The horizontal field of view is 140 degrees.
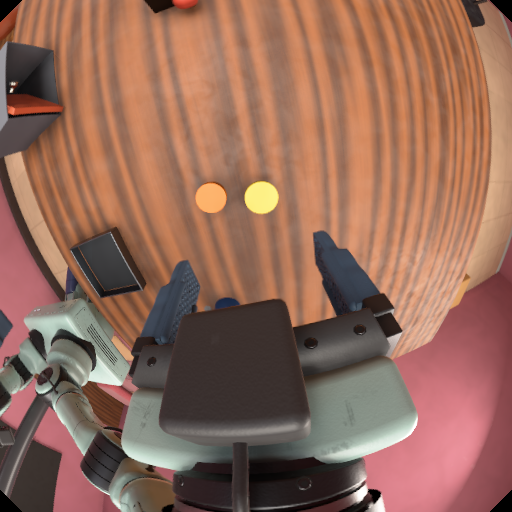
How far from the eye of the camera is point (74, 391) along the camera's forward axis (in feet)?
0.829

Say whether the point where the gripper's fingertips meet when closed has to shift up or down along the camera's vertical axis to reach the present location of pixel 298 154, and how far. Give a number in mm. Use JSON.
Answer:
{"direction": "up", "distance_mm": 148}

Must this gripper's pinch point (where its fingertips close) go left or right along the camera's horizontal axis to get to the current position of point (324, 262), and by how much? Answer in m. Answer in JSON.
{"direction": "right", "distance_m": 0.043}

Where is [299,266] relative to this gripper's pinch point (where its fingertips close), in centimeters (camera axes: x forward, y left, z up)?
(21.0, -8.0, -1.5)

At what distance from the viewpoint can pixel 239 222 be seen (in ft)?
1.045

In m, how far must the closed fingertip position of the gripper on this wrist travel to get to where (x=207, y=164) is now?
0.185

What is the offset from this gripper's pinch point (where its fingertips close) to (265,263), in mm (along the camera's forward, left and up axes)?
(202, -19, -9)

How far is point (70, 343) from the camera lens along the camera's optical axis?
360 millimetres

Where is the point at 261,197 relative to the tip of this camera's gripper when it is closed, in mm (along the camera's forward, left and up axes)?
(131, -10, 87)

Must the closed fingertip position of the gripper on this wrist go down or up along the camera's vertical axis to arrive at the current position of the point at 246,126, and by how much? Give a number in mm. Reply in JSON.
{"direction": "up", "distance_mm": 179}

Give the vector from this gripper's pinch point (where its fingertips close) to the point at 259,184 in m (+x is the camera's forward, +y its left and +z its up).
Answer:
(0.121, -0.007, 0.104)

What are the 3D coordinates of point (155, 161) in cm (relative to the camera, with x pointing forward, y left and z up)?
(25.8, 14.6, 13.7)

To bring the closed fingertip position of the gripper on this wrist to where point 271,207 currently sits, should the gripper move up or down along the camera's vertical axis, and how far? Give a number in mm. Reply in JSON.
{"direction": "up", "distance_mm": 75}

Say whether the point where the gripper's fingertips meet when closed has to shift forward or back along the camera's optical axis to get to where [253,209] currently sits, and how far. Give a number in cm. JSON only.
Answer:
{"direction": "forward", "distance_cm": 14.0}

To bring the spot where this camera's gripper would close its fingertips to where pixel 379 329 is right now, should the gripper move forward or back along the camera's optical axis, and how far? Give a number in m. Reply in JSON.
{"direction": "back", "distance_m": 0.098}

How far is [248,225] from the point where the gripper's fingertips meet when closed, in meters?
0.172

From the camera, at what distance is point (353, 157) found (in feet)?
0.886

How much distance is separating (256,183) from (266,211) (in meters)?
0.045

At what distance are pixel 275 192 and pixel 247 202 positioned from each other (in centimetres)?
4.3

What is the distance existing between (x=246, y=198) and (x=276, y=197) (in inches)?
1.69
